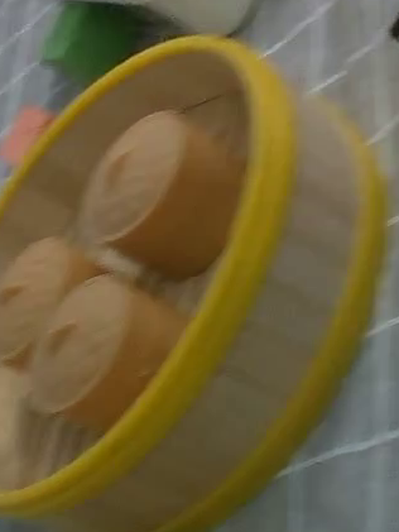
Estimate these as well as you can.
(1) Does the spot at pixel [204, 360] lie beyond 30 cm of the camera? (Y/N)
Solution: Y.
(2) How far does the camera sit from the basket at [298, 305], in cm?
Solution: About 42.5 cm.
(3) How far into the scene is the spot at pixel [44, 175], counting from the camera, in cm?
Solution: About 57.8 cm.
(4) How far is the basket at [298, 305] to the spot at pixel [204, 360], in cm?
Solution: About 4.3 cm.
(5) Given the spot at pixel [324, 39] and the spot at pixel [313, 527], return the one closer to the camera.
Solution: The spot at pixel [313, 527].
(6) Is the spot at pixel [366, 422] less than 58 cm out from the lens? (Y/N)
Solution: Y.
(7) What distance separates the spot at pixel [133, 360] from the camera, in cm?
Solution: About 43.9 cm.
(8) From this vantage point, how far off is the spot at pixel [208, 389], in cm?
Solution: About 41.3 cm.
